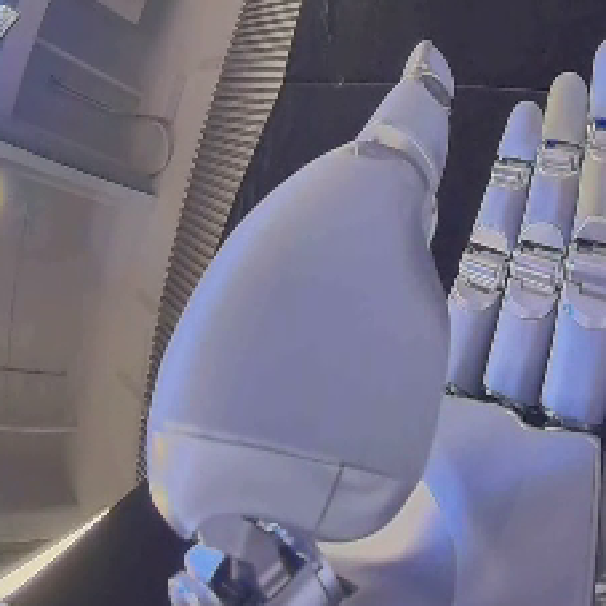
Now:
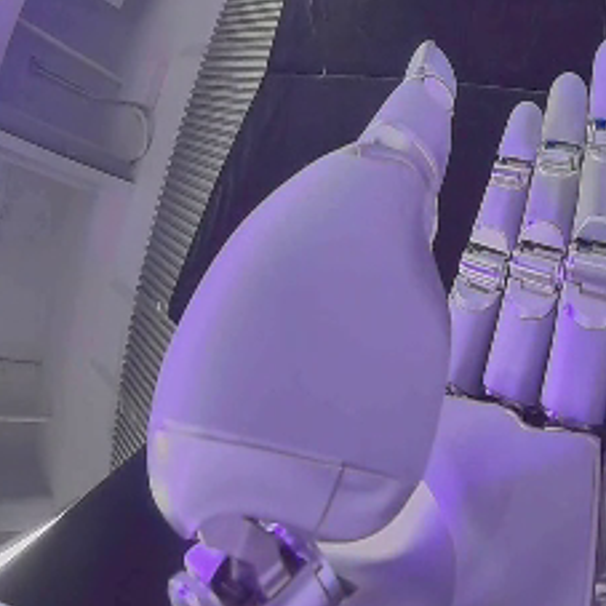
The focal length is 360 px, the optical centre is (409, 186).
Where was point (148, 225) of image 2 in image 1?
[170, 237]
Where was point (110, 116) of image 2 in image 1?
[130, 130]
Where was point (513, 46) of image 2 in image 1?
[531, 48]
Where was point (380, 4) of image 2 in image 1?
[395, 10]
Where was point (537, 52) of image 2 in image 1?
[555, 52]
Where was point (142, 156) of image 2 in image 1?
[163, 168]
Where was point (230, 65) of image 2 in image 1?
[248, 76]
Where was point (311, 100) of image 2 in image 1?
[329, 109]
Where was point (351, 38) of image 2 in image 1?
[367, 46]
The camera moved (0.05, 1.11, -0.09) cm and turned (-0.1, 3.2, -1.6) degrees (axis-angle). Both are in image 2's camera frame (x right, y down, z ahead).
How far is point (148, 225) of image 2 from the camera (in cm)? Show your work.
Same point in image 1: (170, 237)
Lens distortion: too large to triangulate
Depth ≈ 129.5 cm
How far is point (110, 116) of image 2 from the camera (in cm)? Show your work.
Same point in image 1: (130, 130)
Lens distortion: too large to triangulate
Depth ≈ 161.9 cm
